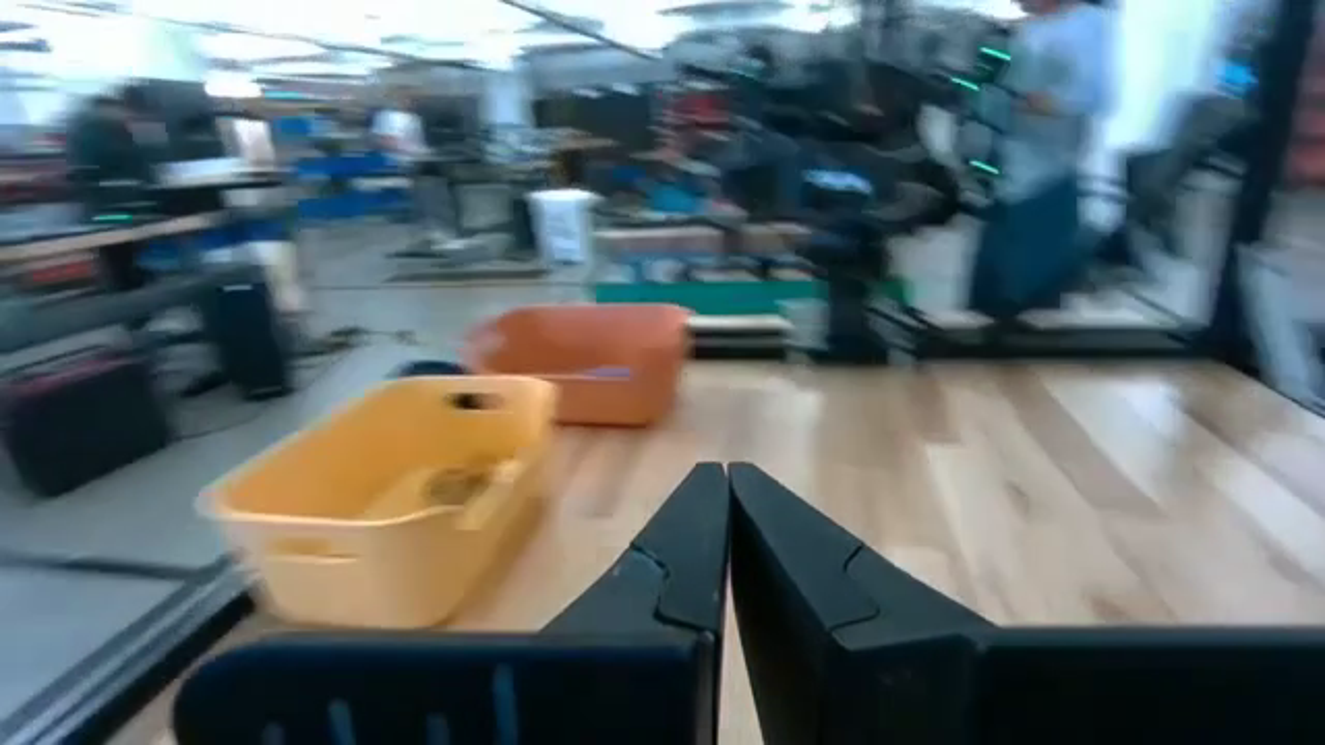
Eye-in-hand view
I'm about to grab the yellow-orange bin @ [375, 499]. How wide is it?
20.2 centimetres

